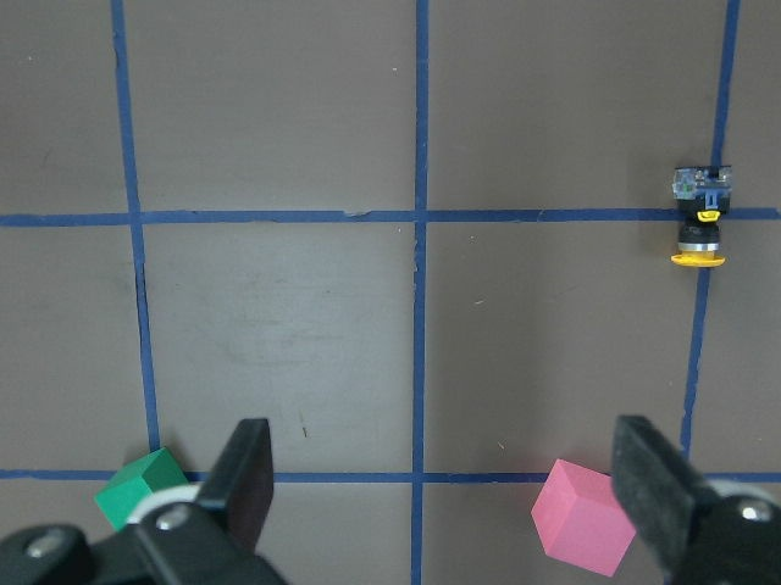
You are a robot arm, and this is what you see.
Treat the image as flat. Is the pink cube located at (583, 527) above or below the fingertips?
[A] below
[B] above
A
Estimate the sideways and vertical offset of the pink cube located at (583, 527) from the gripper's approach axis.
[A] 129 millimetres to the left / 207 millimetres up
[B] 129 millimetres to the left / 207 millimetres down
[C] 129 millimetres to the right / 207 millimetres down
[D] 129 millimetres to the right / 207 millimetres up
C
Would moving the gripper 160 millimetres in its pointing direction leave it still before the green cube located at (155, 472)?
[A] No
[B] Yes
B
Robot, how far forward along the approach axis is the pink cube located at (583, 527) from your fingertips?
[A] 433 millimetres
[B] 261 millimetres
B
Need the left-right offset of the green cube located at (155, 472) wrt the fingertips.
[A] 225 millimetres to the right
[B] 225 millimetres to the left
B
